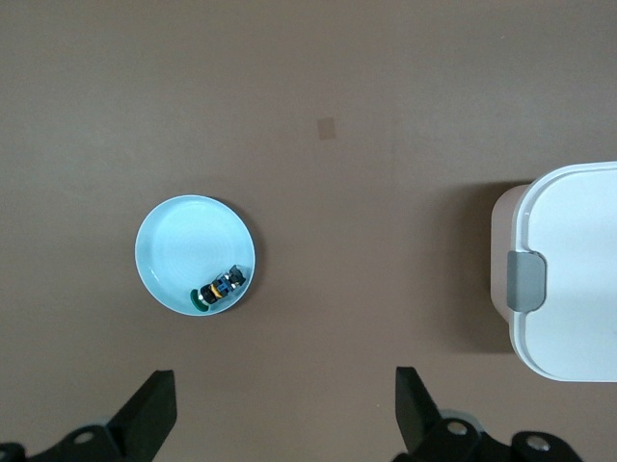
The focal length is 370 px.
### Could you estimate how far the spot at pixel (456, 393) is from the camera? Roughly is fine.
Roughly 57cm from the viewpoint.

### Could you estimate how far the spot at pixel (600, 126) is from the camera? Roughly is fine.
Roughly 50cm from the viewpoint.

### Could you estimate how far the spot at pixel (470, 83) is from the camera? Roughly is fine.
Roughly 51cm from the viewpoint.

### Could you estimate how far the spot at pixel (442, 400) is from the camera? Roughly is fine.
Roughly 58cm from the viewpoint.

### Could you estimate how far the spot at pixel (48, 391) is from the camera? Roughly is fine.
Roughly 63cm from the viewpoint.

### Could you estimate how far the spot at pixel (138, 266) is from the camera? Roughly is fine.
Roughly 56cm from the viewpoint.

